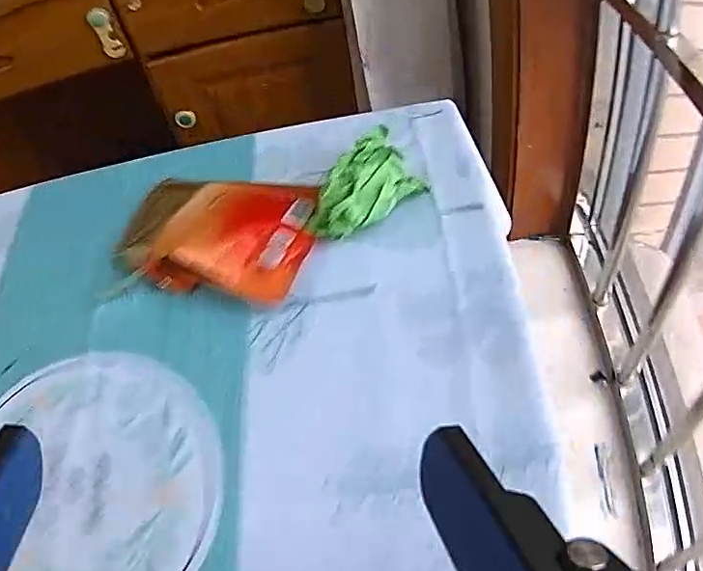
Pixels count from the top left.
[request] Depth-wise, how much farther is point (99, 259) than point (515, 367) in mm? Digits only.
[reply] 95
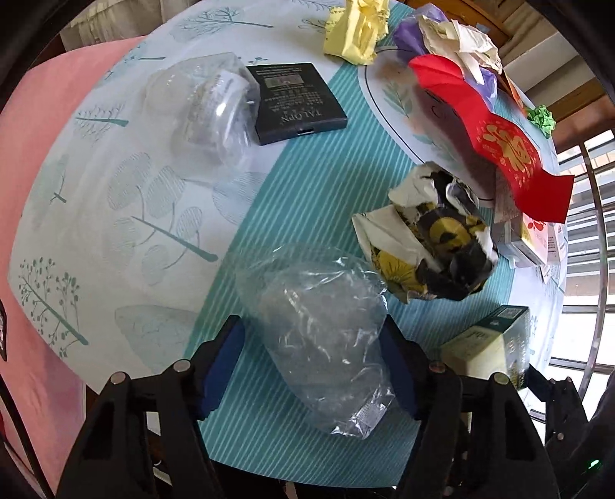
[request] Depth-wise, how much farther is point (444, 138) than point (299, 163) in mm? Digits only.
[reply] 22
